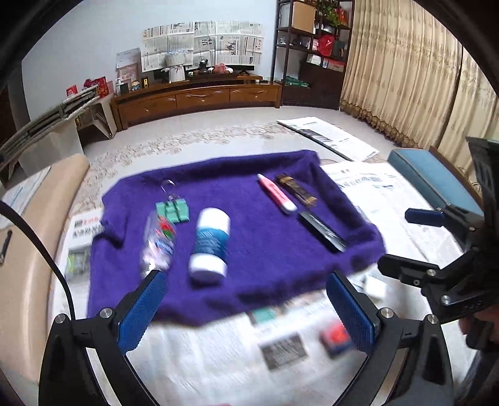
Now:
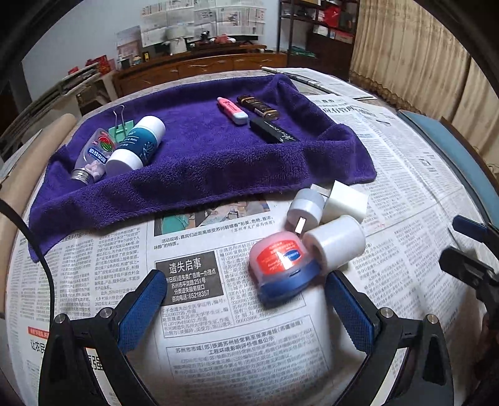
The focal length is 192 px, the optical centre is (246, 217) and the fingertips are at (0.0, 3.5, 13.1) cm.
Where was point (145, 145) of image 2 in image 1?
[224, 248]
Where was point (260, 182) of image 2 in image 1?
[322, 281]
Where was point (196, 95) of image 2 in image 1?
[237, 170]
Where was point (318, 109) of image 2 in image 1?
[350, 203]
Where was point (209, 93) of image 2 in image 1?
[249, 168]
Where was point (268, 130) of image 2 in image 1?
[314, 224]
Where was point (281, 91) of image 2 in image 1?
[314, 173]
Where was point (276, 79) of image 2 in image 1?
[308, 157]
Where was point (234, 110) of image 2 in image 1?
[281, 198]
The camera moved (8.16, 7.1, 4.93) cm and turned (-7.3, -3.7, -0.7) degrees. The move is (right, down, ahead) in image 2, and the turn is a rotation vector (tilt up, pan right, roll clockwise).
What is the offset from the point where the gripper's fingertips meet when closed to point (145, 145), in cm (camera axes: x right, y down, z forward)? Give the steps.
Match in image 1: (224, 248)
Lens distortion: too large to triangulate
Depth ≈ 14.7 cm
Right of the camera ≈ -9.1 cm
Down from the camera ≈ -6.4 cm
Offset = (right, down, depth) - fingertips = (-9.1, -6.4, 14.7) - (0.0, 3.5, 13.1) = (-9.1, -9.9, 1.6) cm
Between the fingers? no
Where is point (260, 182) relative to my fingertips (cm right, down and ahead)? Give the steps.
Match in image 1: (322, 281)
Lens distortion: too large to triangulate
Depth ≈ 13.7 cm
Right of the camera = (x - centre x) · depth / focal length = (260 - 246) · 13.7 / 192 = 1.0 cm
Down from the camera = (y - centre y) · depth / focal length = (182 - 217) · 13.7 / 192 = -2.5 cm
Offset = (right, down, depth) - fingertips = (1.0, -2.5, 13.7) - (0.0, 3.5, 13.1) = (1.0, -6.0, 0.6) cm
Between the fingers? no
